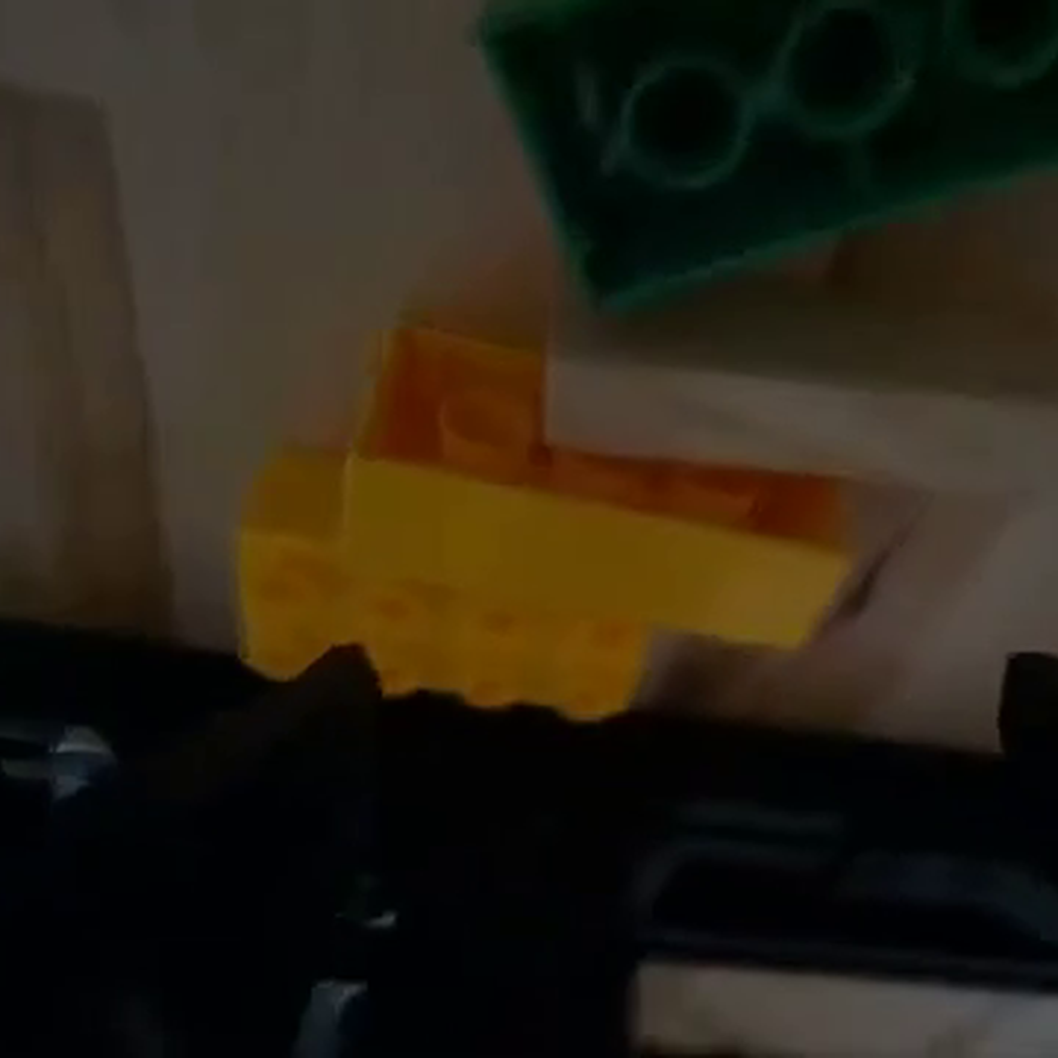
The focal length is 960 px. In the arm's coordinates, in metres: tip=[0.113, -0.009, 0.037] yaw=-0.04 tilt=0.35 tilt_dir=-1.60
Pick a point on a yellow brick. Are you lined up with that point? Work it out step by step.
Yellow brick: pixel (562, 568)
Going straight down, the gripper lands at: (700, 586)
Gap right in the image: about -0.018 m
Gap up in the image: about 0.003 m
Image right, in the arm's axes = (cos(yaw), sin(yaw)) = (cos(-0.04), sin(-0.04)) = (0.999, -0.040)
Image up, in the arm's axes = (-sin(yaw), cos(yaw)) = (0.040, 0.999)
Move = gap right * image right + gap up * image up = -0.018 * (0.999, -0.040) + 0.003 * (0.040, 0.999) = (-0.018, 0.004) m
Target = tip + move = (0.113, -0.009) + (-0.018, 0.004) = (0.095, -0.005) m
Distance to move = sqrt((-0.018)^2 + 0.004^2) = 0.018 m
Lined up (within 0.02 m)? 0.018 < 0.02, so yes
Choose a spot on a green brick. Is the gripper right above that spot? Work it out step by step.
Green brick: pixel (853, 116)
Going straight down, the gripper lands at: (700, 586)
Gap right in the image: about 0.012 m
Gap up in the image: about 0.058 m
Image right, in the arm's axes = (cos(yaw), sin(yaw)) = (cos(-0.04), sin(-0.04)) = (0.999, -0.040)
Image up, in the arm's axes = (-sin(yaw), cos(yaw)) = (0.040, 0.999)
Move = gap right * image right + gap up * image up = 0.012 * (0.999, -0.040) + 0.058 * (0.040, 0.999) = (0.014, 0.057) m
Target = tip + move = (0.113, -0.009) + (0.014, 0.057) = (0.127, 0.048) m
Distance to move = sqrt(0.014^2 + 0.057^2) = 0.059 m
Lined up (within 0.02 m)? 0.059 >= 0.02, so no
